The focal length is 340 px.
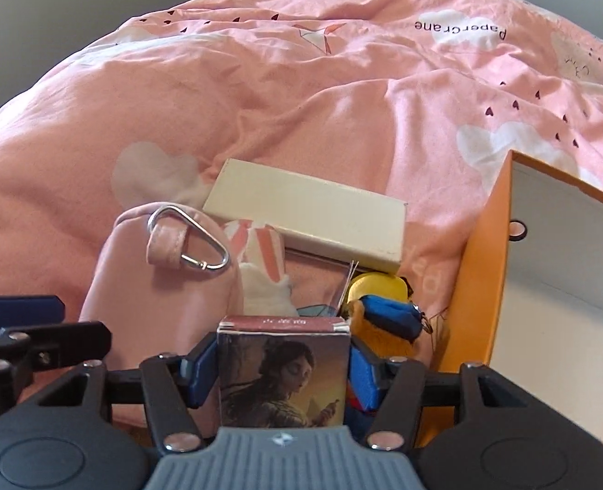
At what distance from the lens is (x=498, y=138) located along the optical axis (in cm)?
31.7

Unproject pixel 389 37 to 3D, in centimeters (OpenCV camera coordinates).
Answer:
(12.9, -29.7, 42.1)

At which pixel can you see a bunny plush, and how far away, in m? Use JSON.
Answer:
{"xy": [263, 267], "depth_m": 0.203}

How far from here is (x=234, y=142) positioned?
11.55 inches

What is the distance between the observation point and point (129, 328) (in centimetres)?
15.2

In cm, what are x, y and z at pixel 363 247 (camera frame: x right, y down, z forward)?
(4.5, 0.2, 24.8)

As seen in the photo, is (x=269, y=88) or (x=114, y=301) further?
(x=269, y=88)

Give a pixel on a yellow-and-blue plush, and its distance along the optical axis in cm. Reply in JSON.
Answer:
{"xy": [382, 309], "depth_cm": 19.7}

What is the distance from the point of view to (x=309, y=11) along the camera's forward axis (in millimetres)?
481

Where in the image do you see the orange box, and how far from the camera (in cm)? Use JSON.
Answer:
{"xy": [480, 294], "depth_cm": 17.6}

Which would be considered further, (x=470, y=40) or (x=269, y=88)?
(x=470, y=40)

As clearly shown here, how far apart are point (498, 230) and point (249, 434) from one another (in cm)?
18.1

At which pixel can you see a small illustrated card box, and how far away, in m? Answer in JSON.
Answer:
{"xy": [281, 374], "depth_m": 0.112}

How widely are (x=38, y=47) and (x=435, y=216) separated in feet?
4.027

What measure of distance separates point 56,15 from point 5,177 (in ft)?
3.566

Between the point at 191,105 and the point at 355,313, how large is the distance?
0.211 metres

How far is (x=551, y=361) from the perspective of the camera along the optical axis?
219 millimetres

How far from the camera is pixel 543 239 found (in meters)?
0.228

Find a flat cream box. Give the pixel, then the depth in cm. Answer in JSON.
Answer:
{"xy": [313, 212], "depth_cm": 25.7}

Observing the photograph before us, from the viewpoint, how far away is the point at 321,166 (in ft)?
0.975

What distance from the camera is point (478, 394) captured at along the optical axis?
70mm

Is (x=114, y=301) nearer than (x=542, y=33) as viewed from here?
Yes
